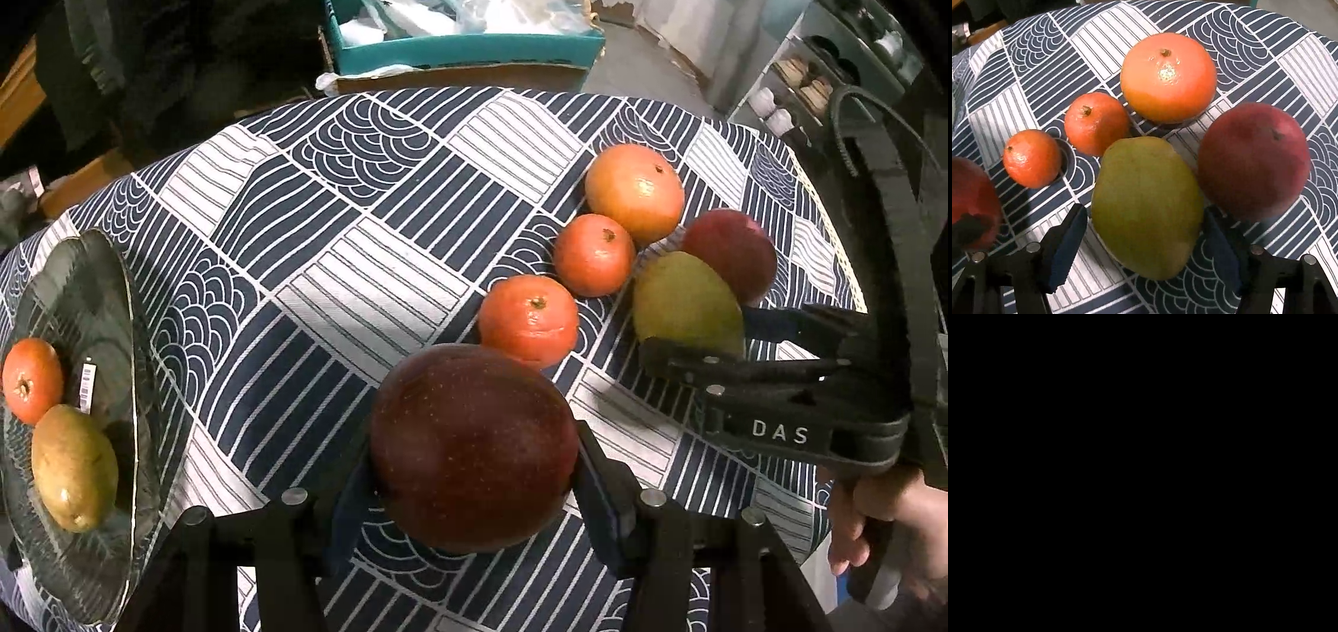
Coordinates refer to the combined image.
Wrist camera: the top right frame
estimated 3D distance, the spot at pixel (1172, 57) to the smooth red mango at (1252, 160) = 2.8 inches
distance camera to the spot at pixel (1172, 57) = 4.2 inches
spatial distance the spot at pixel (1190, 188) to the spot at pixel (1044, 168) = 3.8 inches
